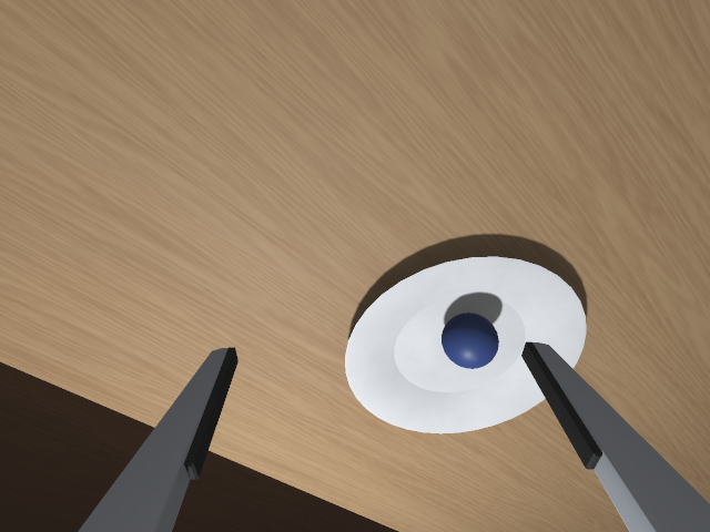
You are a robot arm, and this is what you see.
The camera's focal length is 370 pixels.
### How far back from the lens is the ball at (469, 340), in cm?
26.8cm

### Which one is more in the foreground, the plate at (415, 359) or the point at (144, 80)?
The point at (144, 80)

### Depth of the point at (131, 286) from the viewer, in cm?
27.8cm

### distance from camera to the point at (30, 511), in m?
1.670m

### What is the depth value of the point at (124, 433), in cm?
141.6cm

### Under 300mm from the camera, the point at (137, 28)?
Yes

